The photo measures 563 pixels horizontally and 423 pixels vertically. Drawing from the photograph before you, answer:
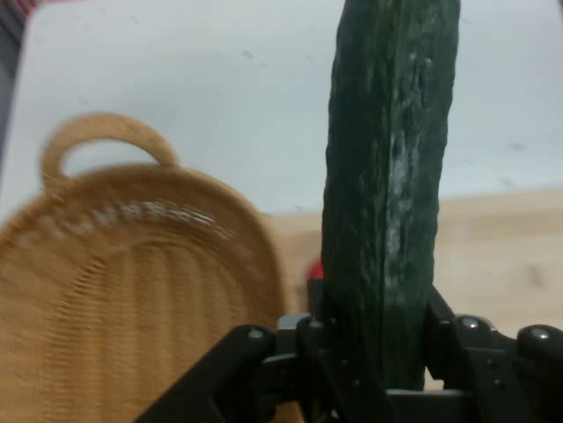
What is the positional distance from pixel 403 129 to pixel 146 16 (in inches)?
21.34

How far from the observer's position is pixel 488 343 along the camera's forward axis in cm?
12.5

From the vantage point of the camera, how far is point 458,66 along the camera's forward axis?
552 millimetres

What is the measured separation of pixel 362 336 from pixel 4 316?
0.386 meters

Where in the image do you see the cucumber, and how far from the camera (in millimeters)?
(387, 176), 137 millimeters

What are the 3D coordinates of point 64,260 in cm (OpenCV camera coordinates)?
(-18.9, 4.3, 46.5)

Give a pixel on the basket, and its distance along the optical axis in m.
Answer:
(124, 292), 0.471 m

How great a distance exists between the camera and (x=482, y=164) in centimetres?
50.6

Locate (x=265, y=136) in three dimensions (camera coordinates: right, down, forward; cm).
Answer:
(-1.7, -7.5, 53.5)

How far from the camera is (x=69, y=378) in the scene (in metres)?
0.444

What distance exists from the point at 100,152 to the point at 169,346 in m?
0.214

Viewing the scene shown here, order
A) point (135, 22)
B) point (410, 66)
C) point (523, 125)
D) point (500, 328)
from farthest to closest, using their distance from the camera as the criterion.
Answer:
point (135, 22) > point (523, 125) > point (500, 328) > point (410, 66)

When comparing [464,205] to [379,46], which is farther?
[464,205]

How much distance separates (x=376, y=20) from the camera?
5.23 inches

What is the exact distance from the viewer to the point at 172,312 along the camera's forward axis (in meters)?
0.461

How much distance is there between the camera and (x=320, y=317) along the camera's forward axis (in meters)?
0.142

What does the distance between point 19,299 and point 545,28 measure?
1.867ft

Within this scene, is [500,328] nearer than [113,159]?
Yes

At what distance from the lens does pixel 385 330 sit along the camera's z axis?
0.143 metres
